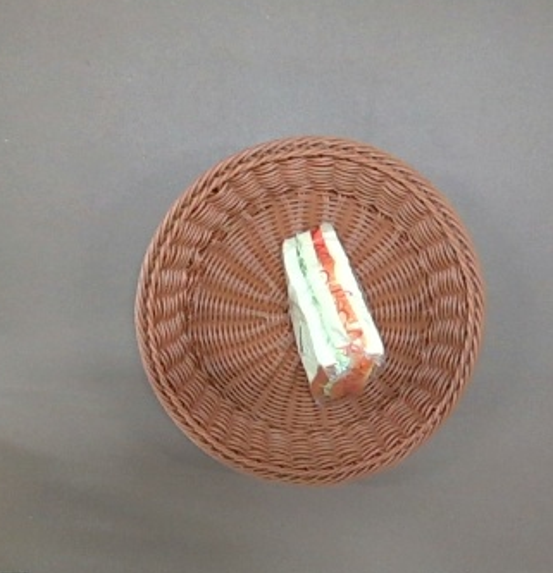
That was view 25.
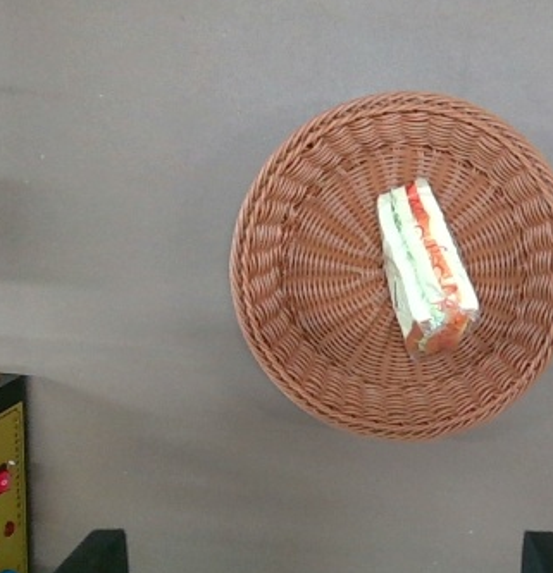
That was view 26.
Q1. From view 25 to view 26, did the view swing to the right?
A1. No.

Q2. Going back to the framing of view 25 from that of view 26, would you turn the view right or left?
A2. Right.

